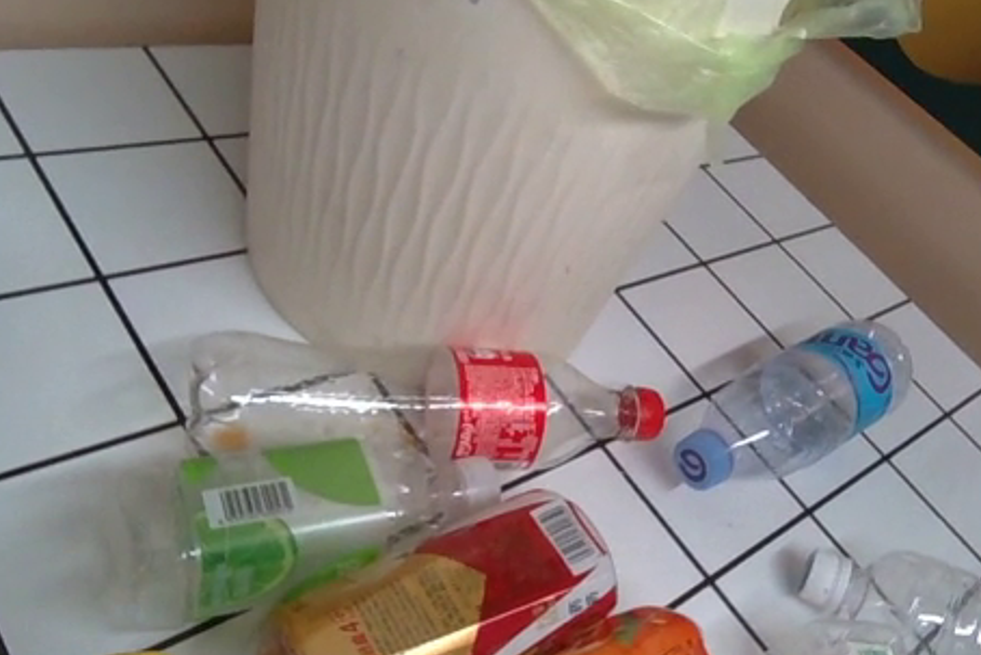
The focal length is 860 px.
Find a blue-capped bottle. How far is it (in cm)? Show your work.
Pixel: (830, 385)
Edges: (763, 363), (821, 457)
Size in the image = sqrt((821 - 763)^2 + (457 - 363)^2) = 110 px
Actual size ≈ 6.6 cm
Distance = focal length * actual size / size in the image = 860 * 6.6 / 110 = 51.6 cm
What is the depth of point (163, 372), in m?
0.419
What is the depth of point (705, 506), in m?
0.503
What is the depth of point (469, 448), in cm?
41.4
